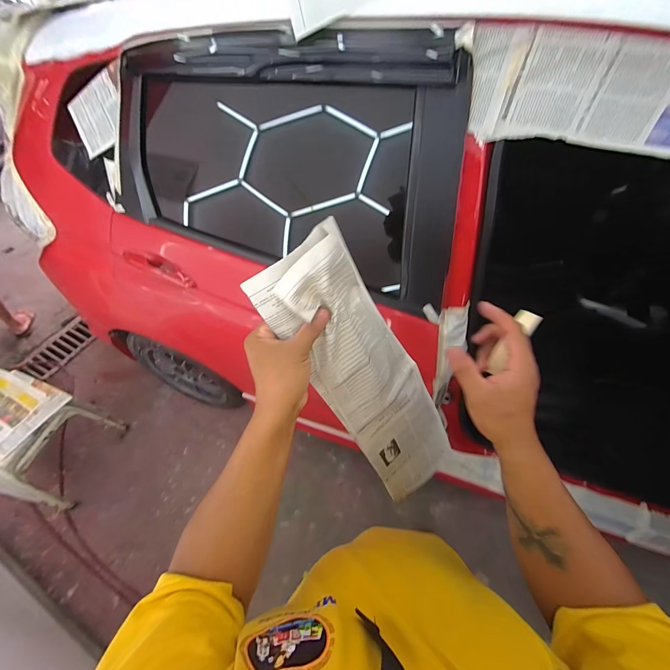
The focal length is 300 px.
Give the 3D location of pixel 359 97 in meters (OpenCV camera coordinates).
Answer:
(0.129, -1.226, 1.562)

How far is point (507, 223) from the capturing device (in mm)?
1295

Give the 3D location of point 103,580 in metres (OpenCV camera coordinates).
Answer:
(-1.011, 1.072, 1.321)

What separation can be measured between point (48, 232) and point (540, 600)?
154.1 centimetres

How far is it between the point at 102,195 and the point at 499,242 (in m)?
1.469

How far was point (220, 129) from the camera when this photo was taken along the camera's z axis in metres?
1.682

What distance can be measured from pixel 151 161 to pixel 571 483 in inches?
96.15

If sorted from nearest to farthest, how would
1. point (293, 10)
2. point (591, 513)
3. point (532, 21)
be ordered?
point (532, 21) < point (293, 10) < point (591, 513)

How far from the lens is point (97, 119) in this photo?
754 mm

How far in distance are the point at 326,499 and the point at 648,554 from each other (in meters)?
1.263

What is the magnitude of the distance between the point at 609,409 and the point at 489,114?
1.184m

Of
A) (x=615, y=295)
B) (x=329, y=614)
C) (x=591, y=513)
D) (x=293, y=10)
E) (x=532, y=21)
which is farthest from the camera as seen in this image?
(x=615, y=295)

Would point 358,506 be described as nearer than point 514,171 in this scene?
No

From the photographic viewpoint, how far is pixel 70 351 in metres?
2.034

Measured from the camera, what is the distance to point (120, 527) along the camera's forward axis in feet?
4.551

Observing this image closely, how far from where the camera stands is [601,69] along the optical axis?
1.405ft

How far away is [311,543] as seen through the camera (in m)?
1.314

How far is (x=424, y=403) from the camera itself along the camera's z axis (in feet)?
1.725

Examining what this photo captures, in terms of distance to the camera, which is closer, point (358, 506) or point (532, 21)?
point (532, 21)

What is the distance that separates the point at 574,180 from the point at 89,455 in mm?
2542

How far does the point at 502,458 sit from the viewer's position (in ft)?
1.161

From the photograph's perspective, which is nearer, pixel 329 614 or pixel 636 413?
pixel 329 614

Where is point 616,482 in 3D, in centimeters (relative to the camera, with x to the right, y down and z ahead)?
(108.8, 56.8, 116.8)
